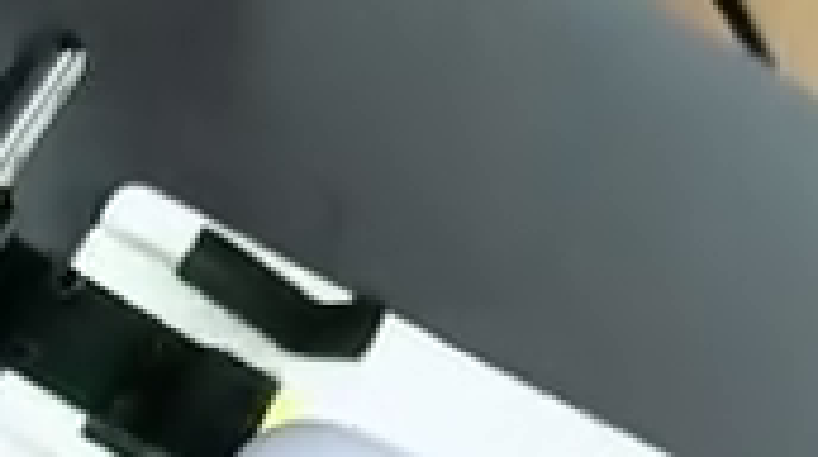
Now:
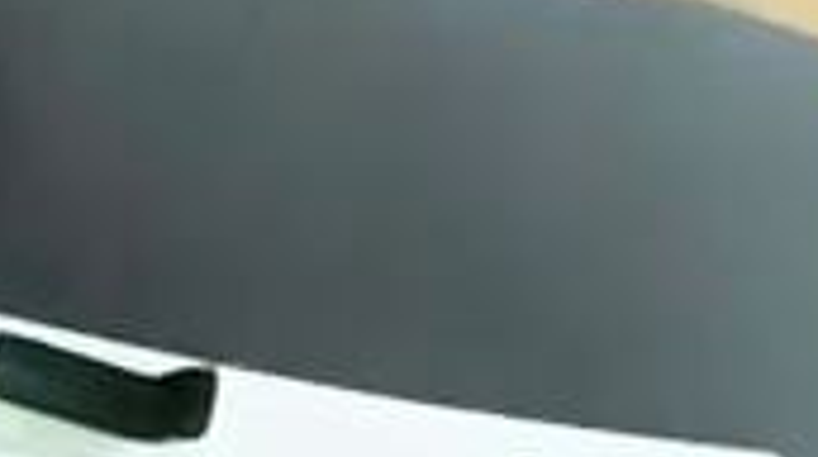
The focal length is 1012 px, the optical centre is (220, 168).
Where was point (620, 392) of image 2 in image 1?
[696, 426]
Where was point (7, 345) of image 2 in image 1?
[208, 240]
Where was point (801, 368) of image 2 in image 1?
out of view
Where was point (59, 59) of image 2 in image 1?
[299, 7]
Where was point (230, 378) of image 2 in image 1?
[390, 320]
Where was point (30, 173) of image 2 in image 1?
[252, 99]
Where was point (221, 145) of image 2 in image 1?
[422, 120]
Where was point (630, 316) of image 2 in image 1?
[722, 366]
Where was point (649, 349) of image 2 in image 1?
[730, 399]
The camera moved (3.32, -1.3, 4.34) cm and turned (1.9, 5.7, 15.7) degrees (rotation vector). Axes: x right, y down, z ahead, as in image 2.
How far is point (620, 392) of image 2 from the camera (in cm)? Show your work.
Same point in image 1: (696, 426)
Lens distortion: too large to triangulate
Depth ≈ 31.2 cm
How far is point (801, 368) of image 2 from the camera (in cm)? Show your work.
Same point in image 1: out of view, so can't triangulate
Depth ≈ 31.5 cm
